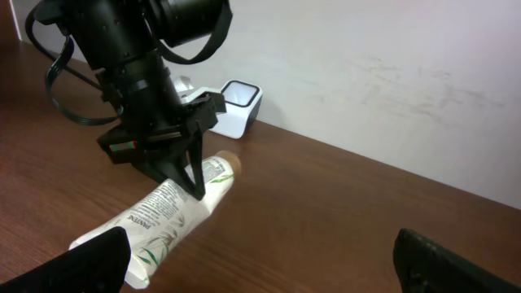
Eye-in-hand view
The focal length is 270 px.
1. Is the closest approach of the TCP's axis to the white tube within 2 in?
Nope
2. how far do the fingers have to go forward to get to the white tube
Answer in inches. Tell me briefly.
Roughly 4.8 in.
